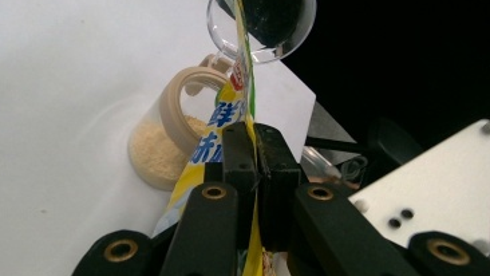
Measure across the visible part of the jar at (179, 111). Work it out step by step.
Actual size ≈ 12.6 cm
Edges: (142, 179), (210, 55)
Size in the image = √((210 - 142)² + (179 - 55)²) = 141 px
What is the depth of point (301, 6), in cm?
21.1
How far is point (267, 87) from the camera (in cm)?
43.2
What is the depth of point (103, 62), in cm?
29.7
